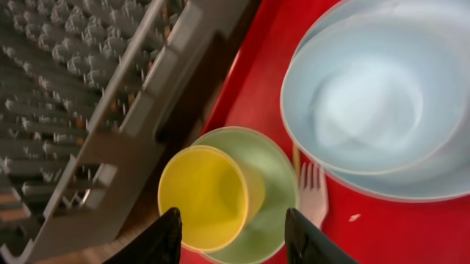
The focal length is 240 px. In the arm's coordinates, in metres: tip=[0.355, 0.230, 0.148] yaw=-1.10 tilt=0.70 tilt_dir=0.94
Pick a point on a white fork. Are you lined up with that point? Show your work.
White fork: pixel (312, 184)
Spot straight below the gripper: (284, 194)
Error right in the picture: about 0.024 m
Error up in the picture: about 0.009 m
Picture right, in the arm's axes = (cos(yaw), sin(yaw)) = (cos(-1.10), sin(-1.10)) = (0.454, -0.891)
Picture up, in the arm's axes = (-sin(yaw), cos(yaw)) = (0.891, 0.454)
Move = error right * picture right + error up * picture up = 0.024 * (0.454, -0.891) + 0.009 * (0.891, 0.454) = (0.019, -0.017) m
Target = tip + move = (0.355, 0.230) + (0.019, -0.017) = (0.374, 0.213) m
Length of the move = sqrt(0.019^2 + (-0.017)^2) = 0.025 m
Lined up (within 0.02 m)? 0.025 >= 0.02, so no
